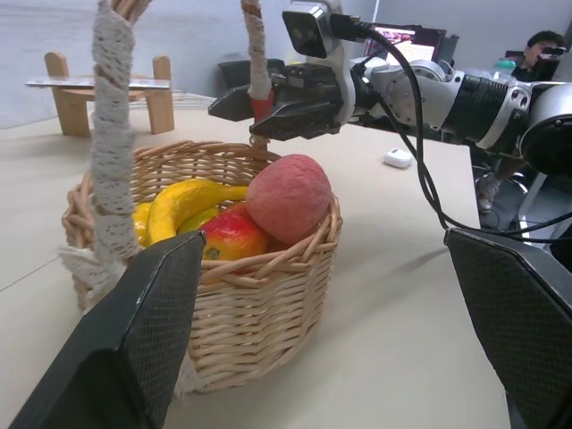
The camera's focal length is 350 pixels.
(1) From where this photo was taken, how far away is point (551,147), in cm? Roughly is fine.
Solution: 29 centimeters
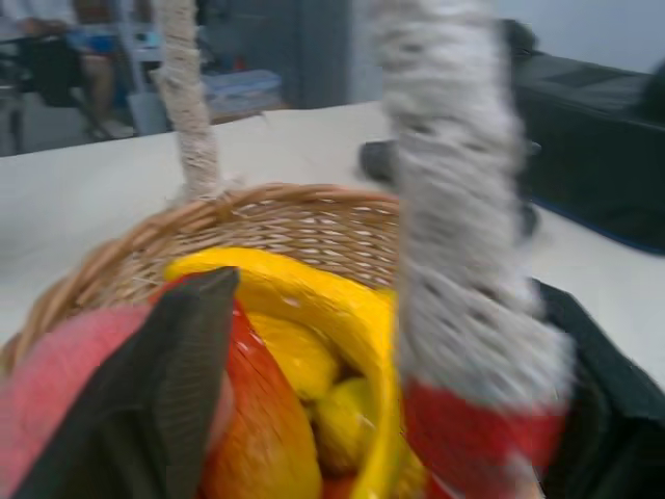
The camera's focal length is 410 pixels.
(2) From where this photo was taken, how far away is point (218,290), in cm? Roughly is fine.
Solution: 9 centimeters
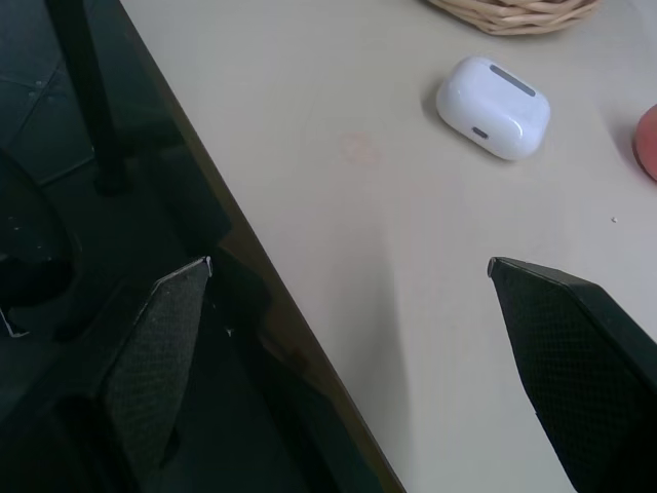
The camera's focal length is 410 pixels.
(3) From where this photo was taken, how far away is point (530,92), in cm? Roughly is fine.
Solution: 20 centimeters
